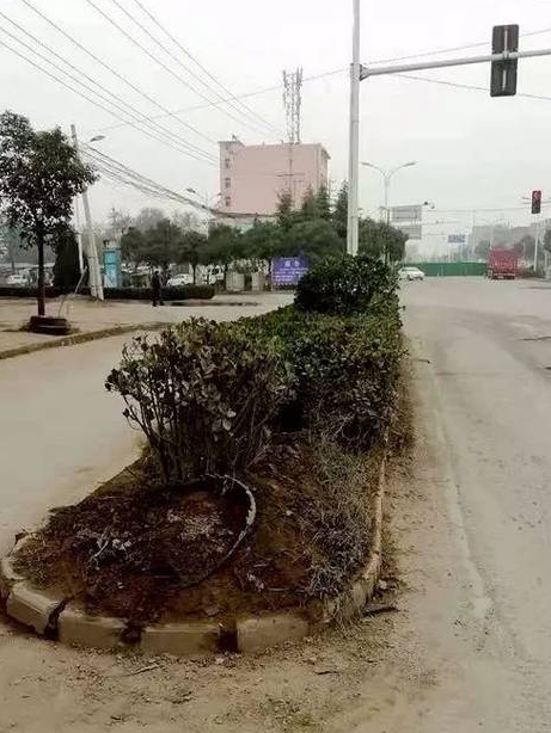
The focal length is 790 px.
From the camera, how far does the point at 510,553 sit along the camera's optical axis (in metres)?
4.65

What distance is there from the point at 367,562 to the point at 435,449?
346 centimetres

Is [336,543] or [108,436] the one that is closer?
[336,543]

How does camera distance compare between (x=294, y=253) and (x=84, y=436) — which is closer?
(x=84, y=436)

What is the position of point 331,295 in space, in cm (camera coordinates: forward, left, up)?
(1192, -83, 105)

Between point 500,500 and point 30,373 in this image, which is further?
point 30,373

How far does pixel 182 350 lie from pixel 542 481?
3.31 meters

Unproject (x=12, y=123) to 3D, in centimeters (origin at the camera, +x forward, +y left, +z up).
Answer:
(1744, 567, 522)

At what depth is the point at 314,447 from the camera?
17.8 ft

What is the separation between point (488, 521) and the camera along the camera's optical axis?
207 inches

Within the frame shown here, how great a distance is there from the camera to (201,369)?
4293 millimetres

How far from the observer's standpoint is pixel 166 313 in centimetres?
2699

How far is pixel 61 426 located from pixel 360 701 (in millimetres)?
5644

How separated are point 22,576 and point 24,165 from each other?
589 inches

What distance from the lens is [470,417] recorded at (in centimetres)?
893

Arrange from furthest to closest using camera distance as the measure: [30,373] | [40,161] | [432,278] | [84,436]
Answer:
[432,278]
[40,161]
[30,373]
[84,436]

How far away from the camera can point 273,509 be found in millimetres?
4204

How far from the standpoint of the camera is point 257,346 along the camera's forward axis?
467 cm

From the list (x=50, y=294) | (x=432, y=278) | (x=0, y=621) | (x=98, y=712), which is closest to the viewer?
(x=98, y=712)

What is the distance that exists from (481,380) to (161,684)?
9.44 m

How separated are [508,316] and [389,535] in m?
20.5

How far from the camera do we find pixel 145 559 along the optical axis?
3.78m

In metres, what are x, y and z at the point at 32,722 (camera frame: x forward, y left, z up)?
(2.85, 0.90, -1.32)
